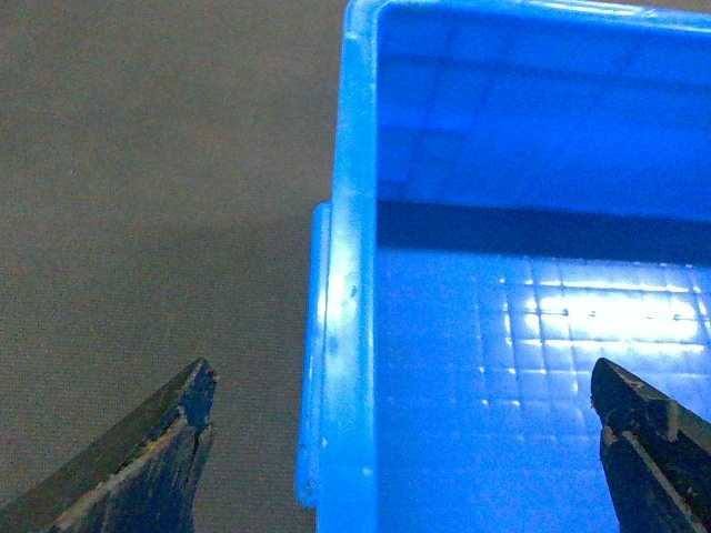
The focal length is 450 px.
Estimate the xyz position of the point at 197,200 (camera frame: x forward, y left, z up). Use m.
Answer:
(0.342, 0.129, 0.057)

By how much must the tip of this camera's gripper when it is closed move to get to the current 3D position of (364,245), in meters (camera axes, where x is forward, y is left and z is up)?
(0.046, 0.009, 0.032)

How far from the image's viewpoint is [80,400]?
27.2 cm

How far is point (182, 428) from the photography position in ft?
0.27

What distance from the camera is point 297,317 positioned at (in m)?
0.31

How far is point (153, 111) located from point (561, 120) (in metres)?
0.32

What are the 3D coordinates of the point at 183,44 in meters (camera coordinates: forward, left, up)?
(0.418, 0.170, 0.216)

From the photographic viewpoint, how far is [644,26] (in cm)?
21.5

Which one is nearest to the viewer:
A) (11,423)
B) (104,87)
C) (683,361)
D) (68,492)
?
(68,492)

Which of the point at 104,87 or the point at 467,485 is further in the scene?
the point at 104,87

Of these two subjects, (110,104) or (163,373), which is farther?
(110,104)

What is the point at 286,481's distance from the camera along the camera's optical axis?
0.864ft

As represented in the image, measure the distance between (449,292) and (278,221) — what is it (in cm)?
13.7

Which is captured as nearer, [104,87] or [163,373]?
[163,373]

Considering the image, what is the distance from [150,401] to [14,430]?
249 millimetres

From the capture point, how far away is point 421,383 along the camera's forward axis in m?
0.29

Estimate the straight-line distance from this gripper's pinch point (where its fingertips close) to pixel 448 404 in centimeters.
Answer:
20.2

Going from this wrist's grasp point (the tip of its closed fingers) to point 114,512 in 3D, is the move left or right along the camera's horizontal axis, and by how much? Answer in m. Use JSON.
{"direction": "left", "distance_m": 0.046}

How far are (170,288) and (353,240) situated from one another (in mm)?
208

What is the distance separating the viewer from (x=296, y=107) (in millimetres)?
395

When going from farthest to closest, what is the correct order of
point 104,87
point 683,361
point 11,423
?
point 104,87 → point 683,361 → point 11,423

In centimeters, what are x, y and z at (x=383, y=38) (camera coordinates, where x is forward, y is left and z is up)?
(21.6, -0.8, 11.5)

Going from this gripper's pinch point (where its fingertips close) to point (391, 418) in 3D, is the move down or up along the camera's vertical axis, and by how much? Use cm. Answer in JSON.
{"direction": "down", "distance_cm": 6.6}

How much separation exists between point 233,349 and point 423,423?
131mm

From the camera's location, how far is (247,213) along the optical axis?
341 mm

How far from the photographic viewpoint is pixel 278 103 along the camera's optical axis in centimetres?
39.5

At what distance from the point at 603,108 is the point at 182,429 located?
274mm
